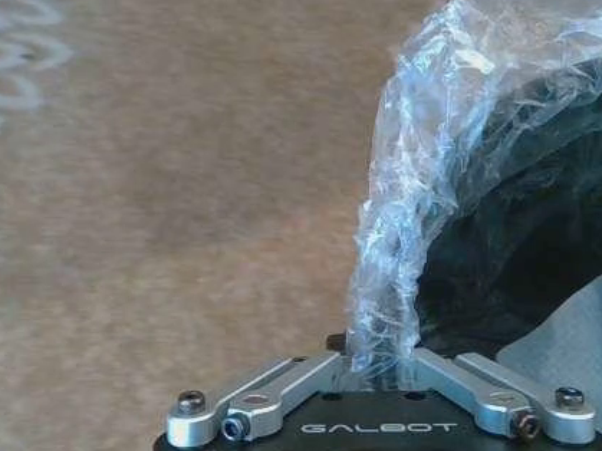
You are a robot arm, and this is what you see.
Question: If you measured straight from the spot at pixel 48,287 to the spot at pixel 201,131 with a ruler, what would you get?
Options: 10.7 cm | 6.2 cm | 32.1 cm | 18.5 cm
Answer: 18.5 cm

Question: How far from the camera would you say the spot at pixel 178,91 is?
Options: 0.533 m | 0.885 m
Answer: 0.533 m

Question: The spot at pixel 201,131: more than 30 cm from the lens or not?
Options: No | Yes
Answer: Yes

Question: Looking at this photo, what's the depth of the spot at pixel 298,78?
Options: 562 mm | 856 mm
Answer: 562 mm

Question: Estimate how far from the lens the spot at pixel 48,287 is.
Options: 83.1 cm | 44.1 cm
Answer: 44.1 cm

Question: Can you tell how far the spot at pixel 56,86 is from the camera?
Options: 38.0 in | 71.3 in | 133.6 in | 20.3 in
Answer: 20.3 in

